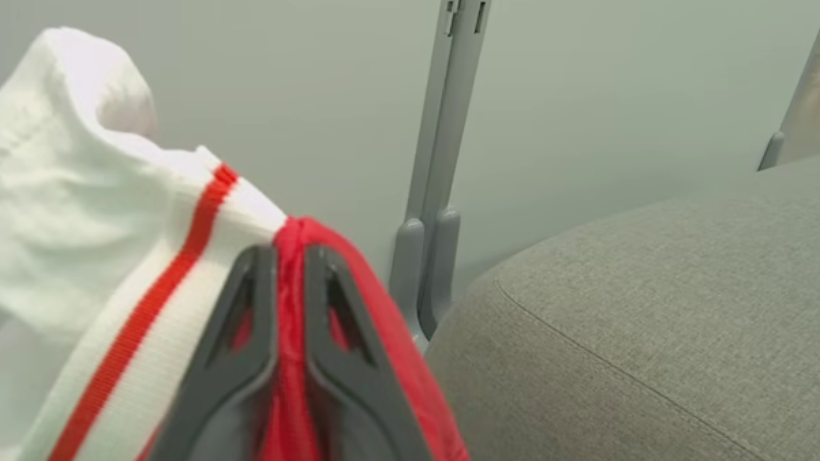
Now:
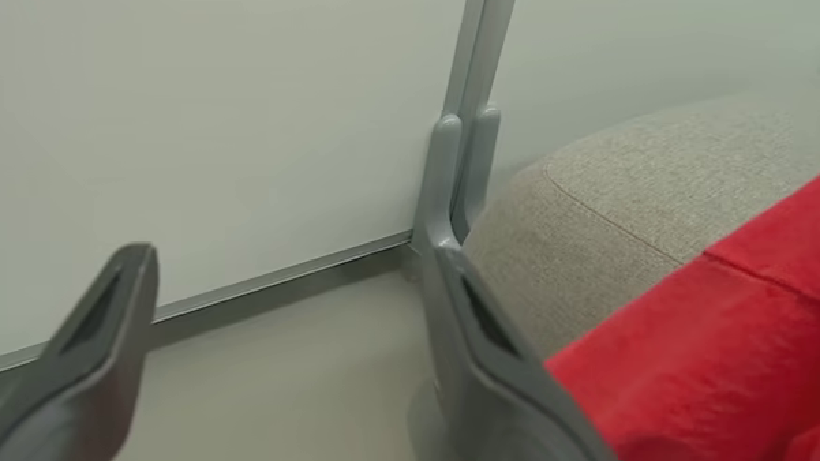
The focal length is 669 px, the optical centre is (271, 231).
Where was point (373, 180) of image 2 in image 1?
hidden
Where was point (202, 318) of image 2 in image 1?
hidden
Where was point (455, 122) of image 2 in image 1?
[418, 225]
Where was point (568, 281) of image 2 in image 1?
[521, 388]
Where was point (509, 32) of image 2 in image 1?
[463, 142]
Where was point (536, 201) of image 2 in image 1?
[489, 310]
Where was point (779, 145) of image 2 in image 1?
[707, 253]
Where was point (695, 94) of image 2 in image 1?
[643, 189]
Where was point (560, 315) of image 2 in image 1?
[516, 420]
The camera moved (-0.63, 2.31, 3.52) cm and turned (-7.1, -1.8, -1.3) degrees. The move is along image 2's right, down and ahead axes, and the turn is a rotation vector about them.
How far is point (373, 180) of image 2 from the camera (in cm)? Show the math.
Same point in image 1: hidden, so can't triangulate
Depth ≈ 76.7 cm
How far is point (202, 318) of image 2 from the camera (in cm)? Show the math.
Same point in image 1: hidden, so can't triangulate
Depth ≈ 80.2 cm
